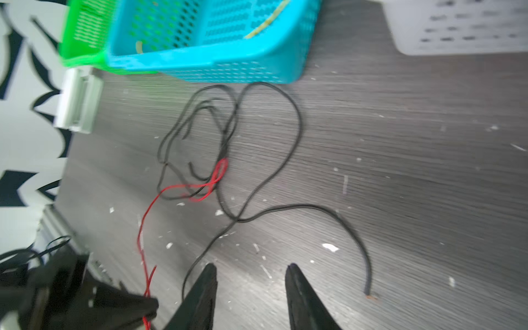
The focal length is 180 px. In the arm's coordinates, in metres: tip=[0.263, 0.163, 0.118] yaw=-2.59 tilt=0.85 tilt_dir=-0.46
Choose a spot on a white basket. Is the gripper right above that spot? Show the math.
White basket: at (433, 26)
Going straight down, the gripper lands at: (310, 243)
Offset right in the image: about 0.100 m
Offset up in the image: about 0.136 m
Image right, in the arm's axes = (cos(yaw), sin(yaw)) = (cos(-2.59), sin(-2.59)) = (-0.852, -0.524)
Image up, in the arm's axes = (-sin(yaw), cos(yaw)) = (0.524, -0.852)
Move = offset right * image right + offset up * image up = 0.100 * (-0.852, -0.524) + 0.136 * (0.524, -0.852) = (-0.014, -0.168) m
New position = tip + move = (0.263, 0.163) + (-0.014, -0.168) = (0.249, -0.005) m
Distance to move = sqrt((-0.014)^2 + (-0.168)^2) = 0.169 m
Lined up (within 0.02 m)? 0.169 >= 0.02, so no
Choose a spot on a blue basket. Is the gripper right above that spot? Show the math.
Blue basket: at (189, 35)
Going straight down, the gripper lands at: (310, 243)
Offset right in the image: about -0.159 m
Offset up in the image: about 0.278 m
Image right, in the arm's axes = (cos(yaw), sin(yaw)) = (cos(-2.59), sin(-2.59)) = (-0.852, -0.524)
Image up, in the arm's axes = (-sin(yaw), cos(yaw)) = (0.524, -0.852)
Move = offset right * image right + offset up * image up = -0.159 * (-0.852, -0.524) + 0.278 * (0.524, -0.852) = (0.281, -0.154) m
New position = tip + move = (0.263, 0.163) + (0.281, -0.154) = (0.544, 0.009) m
Distance to move = sqrt(0.281^2 + (-0.154)^2) = 0.320 m
Lined up (within 0.02 m)? 0.320 >= 0.02, so no
